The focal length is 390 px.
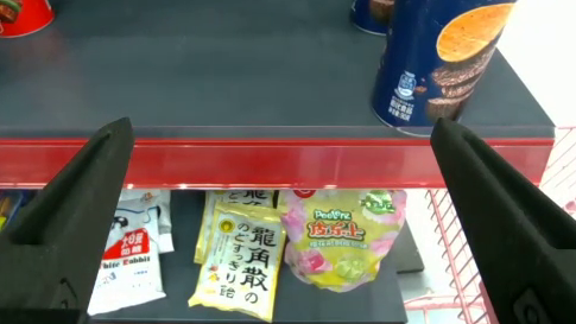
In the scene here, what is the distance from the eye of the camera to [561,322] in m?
0.077

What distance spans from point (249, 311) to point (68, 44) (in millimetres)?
461

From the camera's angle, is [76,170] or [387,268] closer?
[76,170]

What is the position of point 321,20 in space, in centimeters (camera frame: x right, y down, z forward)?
(3.3, -14.3, 39.3)

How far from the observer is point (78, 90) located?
30.1 centimetres

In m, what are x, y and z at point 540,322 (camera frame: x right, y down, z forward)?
(0.049, 0.031, 0.082)

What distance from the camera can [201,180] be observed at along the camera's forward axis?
0.900ft

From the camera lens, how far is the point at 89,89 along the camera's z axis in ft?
0.992

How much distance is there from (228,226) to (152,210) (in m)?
0.142

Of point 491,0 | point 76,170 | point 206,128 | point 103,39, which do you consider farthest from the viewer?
point 103,39

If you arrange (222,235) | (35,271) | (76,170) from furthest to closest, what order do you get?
(222,235) > (76,170) > (35,271)

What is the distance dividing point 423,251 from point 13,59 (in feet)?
3.496

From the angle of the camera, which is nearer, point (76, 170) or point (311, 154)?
point (76, 170)

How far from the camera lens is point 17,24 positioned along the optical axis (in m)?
0.355

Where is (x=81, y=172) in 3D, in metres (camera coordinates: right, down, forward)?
(-0.052, 0.003, 0.093)

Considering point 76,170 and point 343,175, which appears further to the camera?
point 343,175

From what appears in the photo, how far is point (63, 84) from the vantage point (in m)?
0.305

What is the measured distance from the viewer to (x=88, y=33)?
36.8 centimetres

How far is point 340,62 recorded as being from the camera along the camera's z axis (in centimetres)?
34.0

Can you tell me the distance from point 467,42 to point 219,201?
1.804 ft

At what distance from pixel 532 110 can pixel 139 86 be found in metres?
0.302

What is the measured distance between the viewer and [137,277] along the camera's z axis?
623mm

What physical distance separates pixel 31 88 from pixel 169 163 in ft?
0.487
